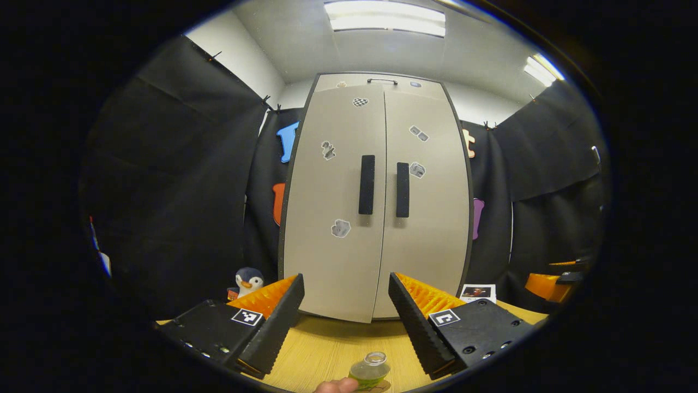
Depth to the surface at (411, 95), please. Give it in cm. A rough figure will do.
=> about 49 cm
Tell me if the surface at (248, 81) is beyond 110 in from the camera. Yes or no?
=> no
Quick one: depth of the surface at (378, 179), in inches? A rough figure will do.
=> about 17 in
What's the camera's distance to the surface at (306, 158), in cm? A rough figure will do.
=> about 48 cm
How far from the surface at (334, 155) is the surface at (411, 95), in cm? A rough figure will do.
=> about 39 cm
